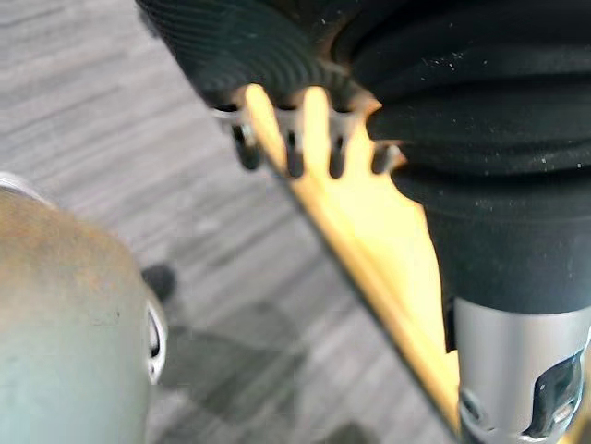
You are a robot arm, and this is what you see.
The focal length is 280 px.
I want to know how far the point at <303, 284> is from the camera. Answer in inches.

It's 22.2 in away.

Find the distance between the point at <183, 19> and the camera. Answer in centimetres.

Roughly 6.9 cm from the viewpoint.

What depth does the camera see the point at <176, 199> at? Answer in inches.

Close to 20.0 in.

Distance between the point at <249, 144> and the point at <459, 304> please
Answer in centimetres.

I'd say 12.0 cm.

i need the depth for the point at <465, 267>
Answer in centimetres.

That's 7.0 cm.

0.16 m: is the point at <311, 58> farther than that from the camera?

Nope

